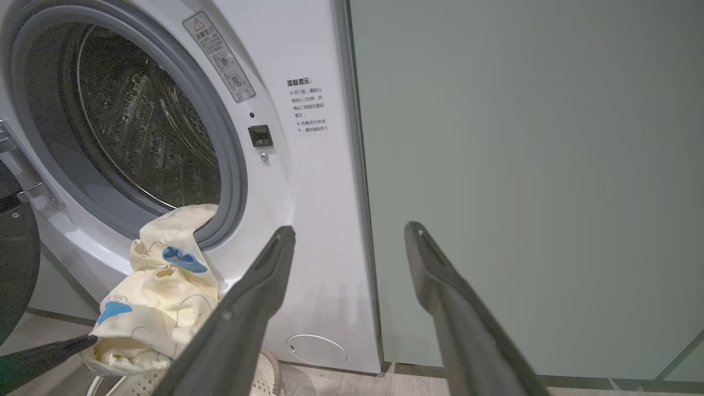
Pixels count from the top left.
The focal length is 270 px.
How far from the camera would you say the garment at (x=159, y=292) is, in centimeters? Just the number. 38.0
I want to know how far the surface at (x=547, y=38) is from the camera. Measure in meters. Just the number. 0.185
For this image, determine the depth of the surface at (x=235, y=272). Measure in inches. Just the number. 16.6
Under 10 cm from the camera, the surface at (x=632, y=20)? Nope
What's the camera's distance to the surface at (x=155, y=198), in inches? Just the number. 19.0
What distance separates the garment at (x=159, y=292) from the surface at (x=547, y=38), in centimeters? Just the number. 52.3
